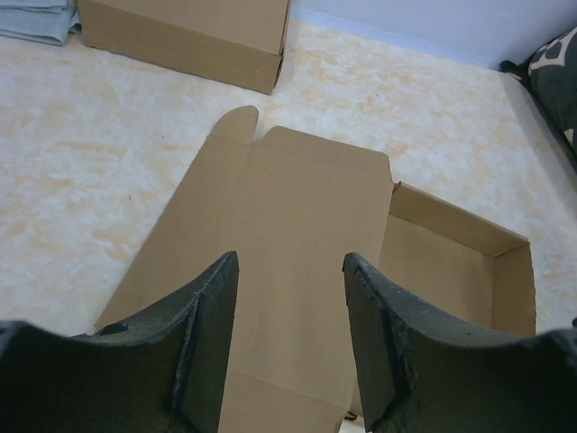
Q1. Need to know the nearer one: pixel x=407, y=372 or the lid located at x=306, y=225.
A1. From the camera's viewpoint, the closer of pixel x=407, y=372 and the lid located at x=306, y=225 is pixel x=407, y=372.

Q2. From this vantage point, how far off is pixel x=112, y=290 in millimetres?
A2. In this image, the depth of pixel x=112, y=290 is roughly 343 mm.

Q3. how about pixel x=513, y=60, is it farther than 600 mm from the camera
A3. yep

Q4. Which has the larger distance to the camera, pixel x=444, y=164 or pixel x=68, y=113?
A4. Between pixel x=444, y=164 and pixel x=68, y=113, the more distant from the lens is pixel x=444, y=164.

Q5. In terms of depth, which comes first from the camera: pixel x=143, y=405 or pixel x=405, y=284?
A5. Weighing pixel x=143, y=405 against pixel x=405, y=284 for camera distance, the nearer is pixel x=143, y=405.

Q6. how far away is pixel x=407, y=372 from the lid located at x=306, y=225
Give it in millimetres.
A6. The Euclidean distance from the lid located at x=306, y=225 to pixel x=407, y=372 measures 315 mm.

